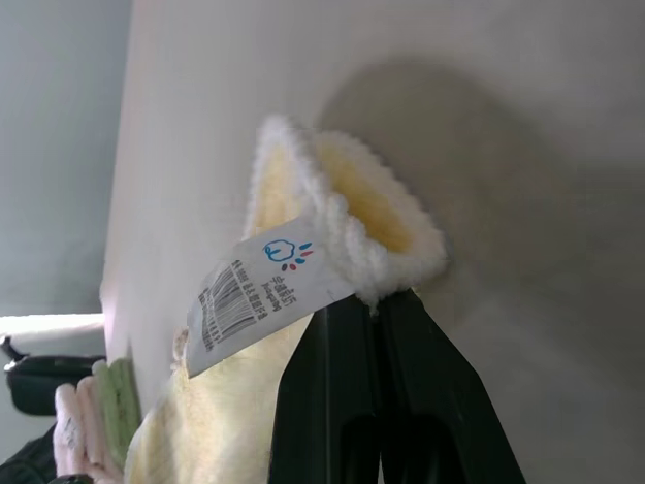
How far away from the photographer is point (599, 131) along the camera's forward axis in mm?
78

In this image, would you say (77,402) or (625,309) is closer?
(625,309)

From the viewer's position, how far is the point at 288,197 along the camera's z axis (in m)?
0.128

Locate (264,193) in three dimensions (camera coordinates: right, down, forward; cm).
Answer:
(-2.0, -1.7, 14.2)

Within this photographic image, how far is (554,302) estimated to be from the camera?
0.085 metres

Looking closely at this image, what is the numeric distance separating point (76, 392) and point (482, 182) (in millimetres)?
588

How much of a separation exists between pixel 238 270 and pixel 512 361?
69 mm

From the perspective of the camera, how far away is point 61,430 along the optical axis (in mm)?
496

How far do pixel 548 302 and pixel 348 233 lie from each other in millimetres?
45

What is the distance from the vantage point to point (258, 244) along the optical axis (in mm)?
107

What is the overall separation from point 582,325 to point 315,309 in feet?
0.177

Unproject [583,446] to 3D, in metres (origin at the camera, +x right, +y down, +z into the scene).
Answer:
(0.053, 0.041, 0.082)

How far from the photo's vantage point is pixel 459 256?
101mm

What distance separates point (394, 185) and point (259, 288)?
0.146ft

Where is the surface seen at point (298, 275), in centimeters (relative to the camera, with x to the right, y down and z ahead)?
(-0.5, 0.7, 9.2)

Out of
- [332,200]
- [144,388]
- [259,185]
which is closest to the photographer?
[332,200]

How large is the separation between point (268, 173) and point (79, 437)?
1.684 feet

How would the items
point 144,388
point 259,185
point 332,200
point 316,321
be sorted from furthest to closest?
point 144,388
point 259,185
point 332,200
point 316,321

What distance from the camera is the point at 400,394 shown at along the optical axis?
63 millimetres

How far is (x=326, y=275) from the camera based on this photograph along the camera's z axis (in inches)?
3.46

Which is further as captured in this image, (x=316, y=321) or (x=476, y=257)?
(x=476, y=257)

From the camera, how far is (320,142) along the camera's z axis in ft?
0.402

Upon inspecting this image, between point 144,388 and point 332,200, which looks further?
point 144,388
